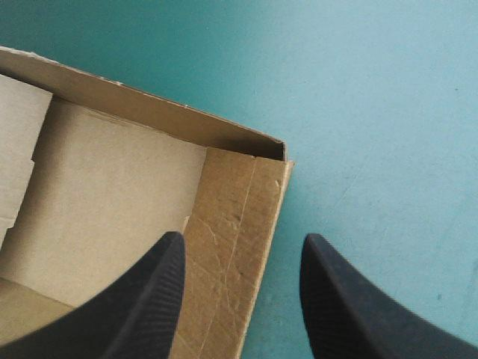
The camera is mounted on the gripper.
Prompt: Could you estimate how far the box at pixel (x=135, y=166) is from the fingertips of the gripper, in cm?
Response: Estimated at 23.6 centimeters.

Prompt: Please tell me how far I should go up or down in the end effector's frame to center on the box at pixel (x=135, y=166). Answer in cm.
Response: It's 5.0 centimeters down.

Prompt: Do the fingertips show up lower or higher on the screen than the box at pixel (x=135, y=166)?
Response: In the photo, the fingertips appear lower than the box at pixel (x=135, y=166).

